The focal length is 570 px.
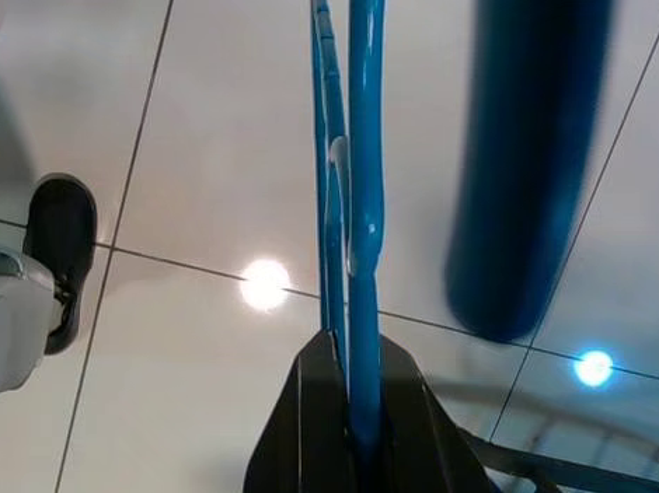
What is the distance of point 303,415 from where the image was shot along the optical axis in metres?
0.075

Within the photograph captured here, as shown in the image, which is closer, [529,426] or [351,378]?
[351,378]

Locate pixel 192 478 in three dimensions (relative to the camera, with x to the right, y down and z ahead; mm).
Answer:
(-175, 298, 706)

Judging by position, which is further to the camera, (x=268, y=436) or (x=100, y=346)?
(x=100, y=346)

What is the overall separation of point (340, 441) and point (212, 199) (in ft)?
1.929

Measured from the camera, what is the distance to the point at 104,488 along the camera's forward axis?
68.1 centimetres

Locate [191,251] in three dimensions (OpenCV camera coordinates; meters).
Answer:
(-0.159, 0.006, 0.647)

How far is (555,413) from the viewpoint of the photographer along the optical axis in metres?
0.818

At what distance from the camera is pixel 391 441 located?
0.071 metres

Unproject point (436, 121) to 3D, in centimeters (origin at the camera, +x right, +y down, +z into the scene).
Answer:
(12.1, -14.2, 65.7)

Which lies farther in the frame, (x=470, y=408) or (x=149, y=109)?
(x=470, y=408)

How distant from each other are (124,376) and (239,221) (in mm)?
231

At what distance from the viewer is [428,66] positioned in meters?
0.638

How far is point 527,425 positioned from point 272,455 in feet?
2.712

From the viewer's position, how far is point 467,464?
70 millimetres

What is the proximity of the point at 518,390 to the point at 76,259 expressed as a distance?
596 mm

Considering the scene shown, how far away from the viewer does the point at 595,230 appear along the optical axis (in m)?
0.764

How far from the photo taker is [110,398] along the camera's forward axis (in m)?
0.660

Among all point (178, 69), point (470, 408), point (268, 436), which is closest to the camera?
point (268, 436)

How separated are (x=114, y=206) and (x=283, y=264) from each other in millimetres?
203

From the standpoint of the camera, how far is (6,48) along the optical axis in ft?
1.835

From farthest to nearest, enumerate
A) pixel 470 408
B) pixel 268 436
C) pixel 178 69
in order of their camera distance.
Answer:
pixel 470 408 > pixel 178 69 > pixel 268 436

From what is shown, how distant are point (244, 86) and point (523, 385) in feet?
1.782
